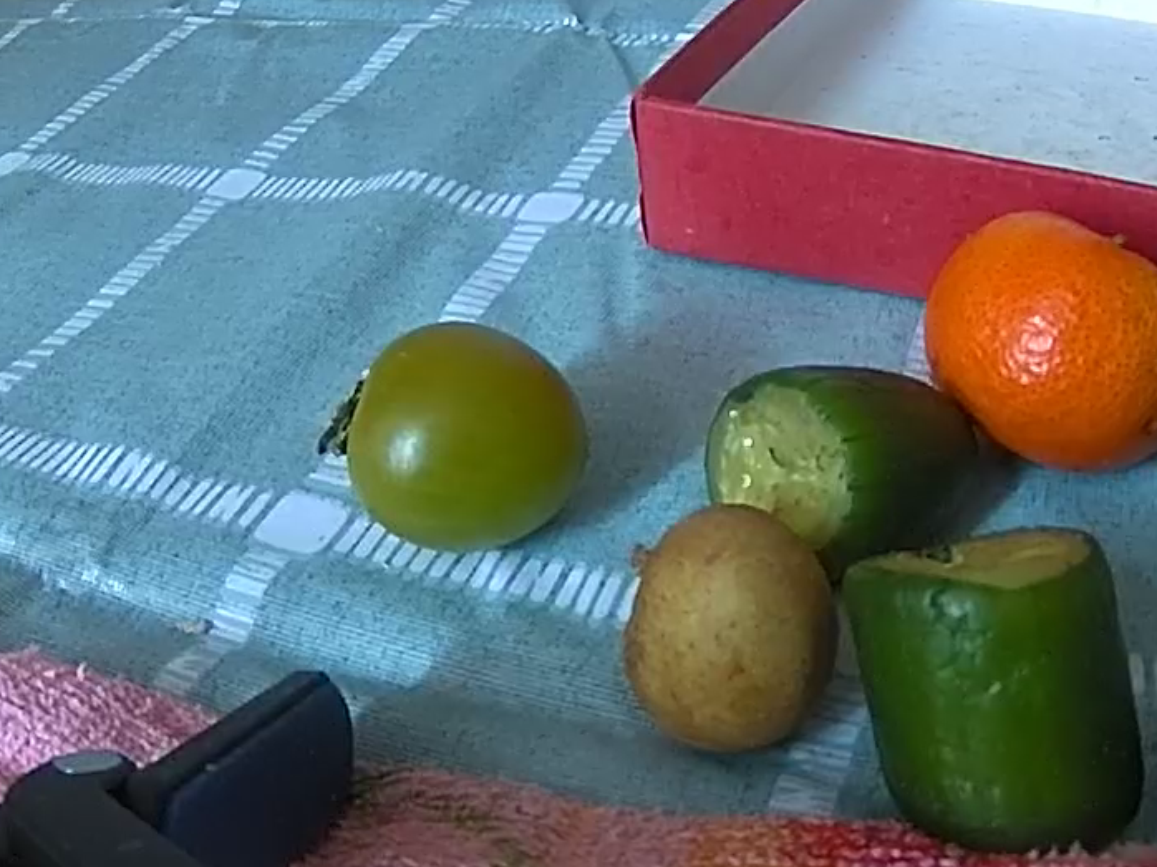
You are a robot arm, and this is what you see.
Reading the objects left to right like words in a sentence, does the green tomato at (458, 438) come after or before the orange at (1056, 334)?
Before

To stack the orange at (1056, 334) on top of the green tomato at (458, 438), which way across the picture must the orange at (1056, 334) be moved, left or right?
Left

